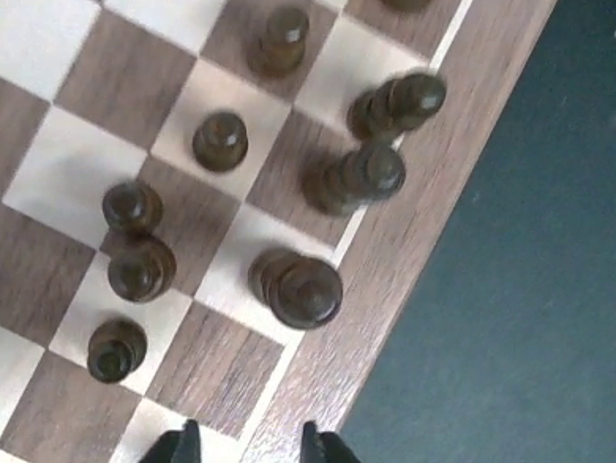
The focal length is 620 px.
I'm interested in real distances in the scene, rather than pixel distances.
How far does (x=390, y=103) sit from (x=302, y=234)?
0.151 feet

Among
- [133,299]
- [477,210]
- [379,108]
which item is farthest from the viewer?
[477,210]

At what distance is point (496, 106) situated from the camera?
18.9cm

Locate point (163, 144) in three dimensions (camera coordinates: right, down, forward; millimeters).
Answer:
(-40, -24, 170)

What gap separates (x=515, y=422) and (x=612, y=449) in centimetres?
3.6

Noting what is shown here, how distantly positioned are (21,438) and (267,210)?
0.09 meters

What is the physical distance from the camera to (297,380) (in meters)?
0.18

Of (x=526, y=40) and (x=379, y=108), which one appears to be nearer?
(x=379, y=108)

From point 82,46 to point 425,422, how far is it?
158 millimetres

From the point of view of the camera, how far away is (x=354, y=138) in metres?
0.18

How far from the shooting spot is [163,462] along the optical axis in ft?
0.25

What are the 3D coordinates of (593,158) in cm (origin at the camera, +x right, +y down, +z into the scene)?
(9.6, -2.4, 22.1)

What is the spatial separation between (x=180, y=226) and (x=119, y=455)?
6.6 centimetres

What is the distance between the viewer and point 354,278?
0.591 ft

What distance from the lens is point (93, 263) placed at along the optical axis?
0.17 m

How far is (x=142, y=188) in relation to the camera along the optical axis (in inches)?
5.70

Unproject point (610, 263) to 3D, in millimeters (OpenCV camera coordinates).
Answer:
(102, 11, 221)

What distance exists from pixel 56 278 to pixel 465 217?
0.13m

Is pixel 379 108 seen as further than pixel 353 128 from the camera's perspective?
No

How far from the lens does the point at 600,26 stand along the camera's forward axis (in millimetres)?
222

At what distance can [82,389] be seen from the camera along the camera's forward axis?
16.5 cm

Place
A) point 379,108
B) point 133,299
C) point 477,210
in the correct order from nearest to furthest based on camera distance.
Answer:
point 133,299 < point 379,108 < point 477,210

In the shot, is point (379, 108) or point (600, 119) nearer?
point (379, 108)
